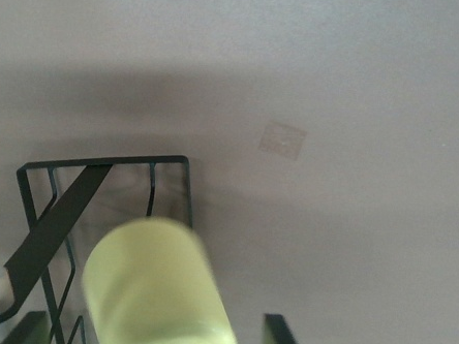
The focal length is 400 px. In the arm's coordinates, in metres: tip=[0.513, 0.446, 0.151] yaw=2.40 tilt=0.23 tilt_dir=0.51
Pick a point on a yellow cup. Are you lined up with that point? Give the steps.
Yellow cup: at (158, 315)
Going straight down, the gripper lands at: (160, 321)
Error right in the image: about -0.001 m
Error up in the image: about 0.001 m
Image right, in the arm's axes = (cos(yaw), sin(yaw)) = (cos(2.40), sin(2.40)) = (-0.737, 0.675)
Image up, in the arm's axes = (-sin(yaw), cos(yaw)) = (-0.675, -0.737)
Move = error right * image right + error up * image up = -0.001 * (-0.737, 0.675) + 0.001 * (-0.675, -0.737) = (0.000, -0.001) m
New position = tip + move = (0.513, 0.446) + (0.000, -0.001) = (0.513, 0.445) m
Length of the move = sqrt(0.000^2 + (-0.001)^2) = 0.001 m
Lined up (within 0.02 m)? 0.001 < 0.02, so yes
